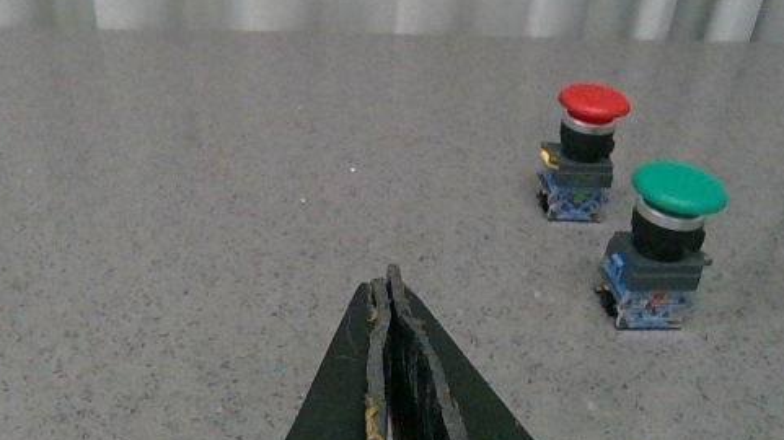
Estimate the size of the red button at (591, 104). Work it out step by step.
Physical size ≈ 3.7 cm
Endpoints: (561, 104), (629, 104)
Size in the image = 629 − 561 = 68 px
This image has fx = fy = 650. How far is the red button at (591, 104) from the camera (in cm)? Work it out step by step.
Distance from the camera = focal length × physical size ÷ size in the image = 650 × 3.7 ÷ 68 = 35.4 cm
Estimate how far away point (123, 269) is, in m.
0.343
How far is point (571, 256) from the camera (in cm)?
35.7
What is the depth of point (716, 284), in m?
0.338
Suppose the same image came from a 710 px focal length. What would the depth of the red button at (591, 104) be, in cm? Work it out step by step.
Distance from the camera = focal length × physical size ÷ size in the image = 710 × 3.7 ÷ 68 = 38.6 cm
